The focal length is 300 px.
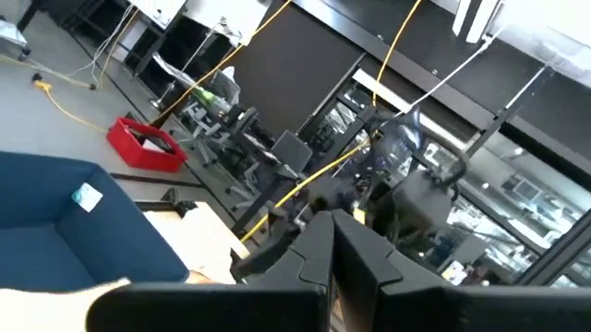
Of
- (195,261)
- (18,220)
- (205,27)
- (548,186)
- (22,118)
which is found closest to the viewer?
(18,220)

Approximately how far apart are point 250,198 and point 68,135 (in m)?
1.78

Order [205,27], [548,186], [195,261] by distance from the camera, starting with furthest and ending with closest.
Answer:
[205,27] → [548,186] → [195,261]

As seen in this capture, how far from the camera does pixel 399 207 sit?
0.31 meters

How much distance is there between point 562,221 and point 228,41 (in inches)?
166.19

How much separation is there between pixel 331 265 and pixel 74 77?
3.65 meters

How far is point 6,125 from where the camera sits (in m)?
1.75

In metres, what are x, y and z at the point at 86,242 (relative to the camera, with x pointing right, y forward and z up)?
(-0.363, 0.506, -0.125)

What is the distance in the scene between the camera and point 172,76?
2.57 m

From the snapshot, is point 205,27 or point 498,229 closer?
point 498,229

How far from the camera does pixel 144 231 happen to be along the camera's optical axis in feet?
1.64

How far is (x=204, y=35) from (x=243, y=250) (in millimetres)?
3812

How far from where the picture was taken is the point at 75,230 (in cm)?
51.0

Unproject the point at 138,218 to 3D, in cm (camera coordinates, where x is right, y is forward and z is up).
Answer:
(-27.0, 50.3, -8.3)

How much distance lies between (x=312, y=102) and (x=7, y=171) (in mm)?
3232

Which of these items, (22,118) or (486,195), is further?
(486,195)

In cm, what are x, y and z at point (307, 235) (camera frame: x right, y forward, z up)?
(0.2, 7.8, -1.7)

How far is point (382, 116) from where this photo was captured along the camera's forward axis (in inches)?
51.19

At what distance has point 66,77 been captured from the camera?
2.75 meters

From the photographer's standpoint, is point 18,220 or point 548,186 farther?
point 548,186

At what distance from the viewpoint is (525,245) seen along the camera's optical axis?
294.0 cm

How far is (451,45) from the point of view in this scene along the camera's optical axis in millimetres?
3175

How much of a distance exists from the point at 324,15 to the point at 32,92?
2974mm
